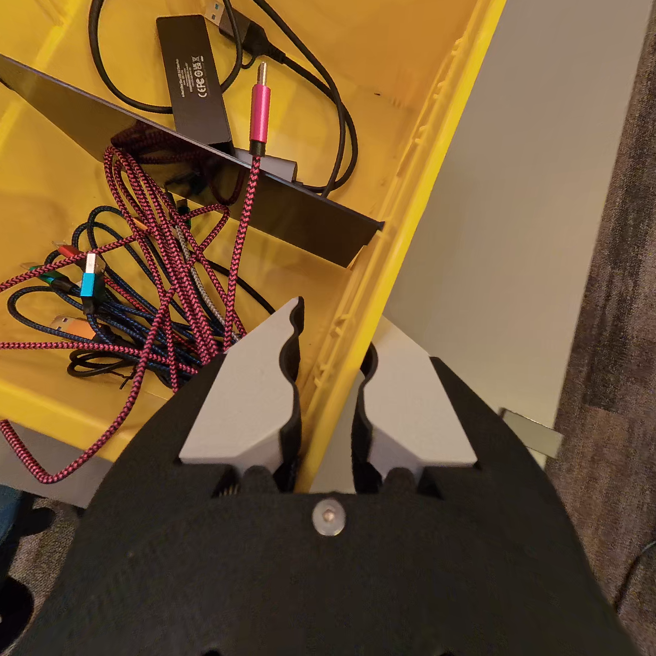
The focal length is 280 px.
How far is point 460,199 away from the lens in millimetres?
203

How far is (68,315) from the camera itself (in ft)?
0.589

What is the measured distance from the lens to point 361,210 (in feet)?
0.643

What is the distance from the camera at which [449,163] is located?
204 millimetres

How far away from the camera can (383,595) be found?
0.135 feet

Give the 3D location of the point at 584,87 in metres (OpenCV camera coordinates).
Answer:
(0.198, -0.187, 0.213)

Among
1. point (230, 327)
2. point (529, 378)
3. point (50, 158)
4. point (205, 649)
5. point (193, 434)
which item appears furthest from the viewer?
point (529, 378)

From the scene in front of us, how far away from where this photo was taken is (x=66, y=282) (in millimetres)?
159

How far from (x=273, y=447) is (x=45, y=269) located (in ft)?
0.540

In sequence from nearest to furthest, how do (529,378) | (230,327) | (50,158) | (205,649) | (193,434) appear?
(205,649)
(193,434)
(230,327)
(50,158)
(529,378)

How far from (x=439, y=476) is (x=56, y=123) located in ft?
0.786

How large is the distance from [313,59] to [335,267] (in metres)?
0.134

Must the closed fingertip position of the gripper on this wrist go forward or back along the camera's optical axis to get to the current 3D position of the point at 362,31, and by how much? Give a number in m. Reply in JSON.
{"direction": "forward", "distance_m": 0.020}

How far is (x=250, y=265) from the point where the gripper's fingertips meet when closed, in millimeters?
71

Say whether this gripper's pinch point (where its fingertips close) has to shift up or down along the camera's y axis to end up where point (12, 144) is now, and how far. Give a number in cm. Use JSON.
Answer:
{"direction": "up", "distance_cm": 7.8}

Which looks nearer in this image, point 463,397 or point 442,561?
point 442,561

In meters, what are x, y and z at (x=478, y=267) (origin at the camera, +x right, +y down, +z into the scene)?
(0.110, -0.044, 0.200)

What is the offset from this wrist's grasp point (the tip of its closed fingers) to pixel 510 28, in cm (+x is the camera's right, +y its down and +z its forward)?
(14.1, -21.8, 6.1)

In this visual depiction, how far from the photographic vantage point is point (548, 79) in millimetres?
213

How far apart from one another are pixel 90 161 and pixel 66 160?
0.045 feet

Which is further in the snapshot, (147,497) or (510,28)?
(510,28)

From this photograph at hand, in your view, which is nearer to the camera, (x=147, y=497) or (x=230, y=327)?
(x=147, y=497)

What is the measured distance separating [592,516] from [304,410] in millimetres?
1290

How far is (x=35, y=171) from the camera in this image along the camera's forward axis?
151 millimetres

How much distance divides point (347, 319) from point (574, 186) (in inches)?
8.83

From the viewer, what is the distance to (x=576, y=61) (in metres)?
0.215

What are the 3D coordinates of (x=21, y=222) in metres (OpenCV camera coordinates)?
(-0.171, -0.059, 0.154)
